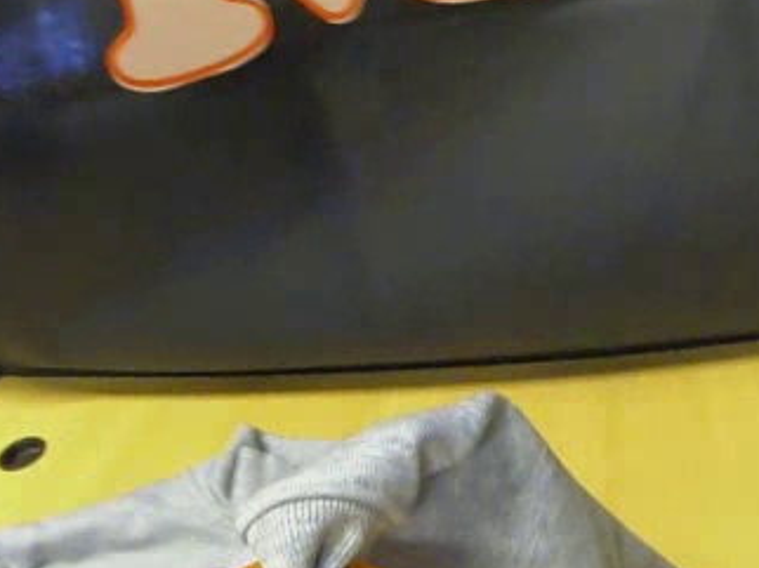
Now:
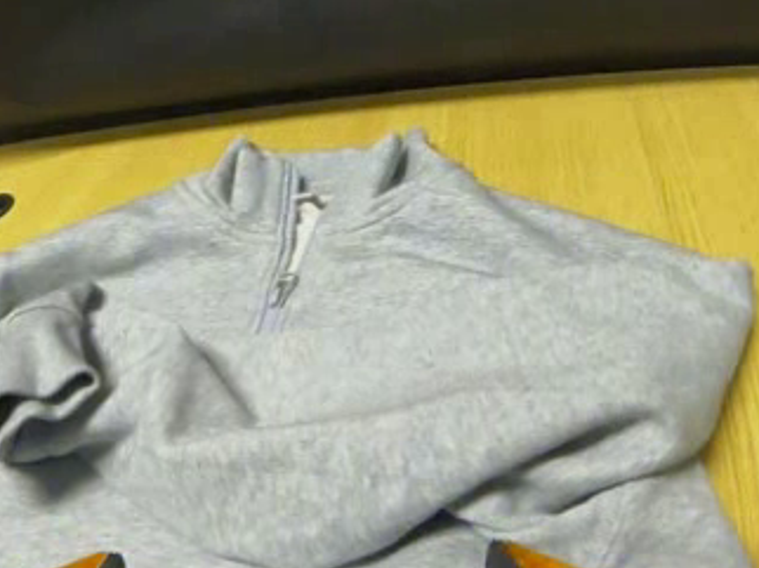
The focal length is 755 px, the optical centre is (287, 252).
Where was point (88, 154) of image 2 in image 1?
[114, 405]
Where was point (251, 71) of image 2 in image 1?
[260, 348]
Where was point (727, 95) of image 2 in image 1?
[702, 378]
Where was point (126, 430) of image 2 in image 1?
out of view
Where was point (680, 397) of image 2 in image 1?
out of view
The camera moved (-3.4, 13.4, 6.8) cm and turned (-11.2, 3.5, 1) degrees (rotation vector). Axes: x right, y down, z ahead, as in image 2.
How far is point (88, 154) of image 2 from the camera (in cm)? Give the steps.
Match in image 1: (114, 405)
Lens distortion: too large to triangulate
Depth by eye ≈ 68.4 cm
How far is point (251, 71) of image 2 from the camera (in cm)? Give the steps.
Match in image 1: (260, 348)
Lens distortion: too large to triangulate
Depth by eye ≈ 60.0 cm
